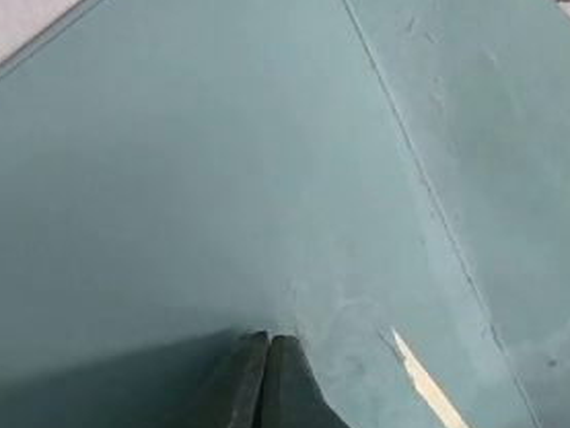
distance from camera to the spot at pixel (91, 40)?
121 mm
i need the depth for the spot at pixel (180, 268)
138 mm
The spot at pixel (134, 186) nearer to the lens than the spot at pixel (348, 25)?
yes
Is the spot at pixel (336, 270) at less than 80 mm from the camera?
no
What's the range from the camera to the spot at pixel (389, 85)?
159 mm
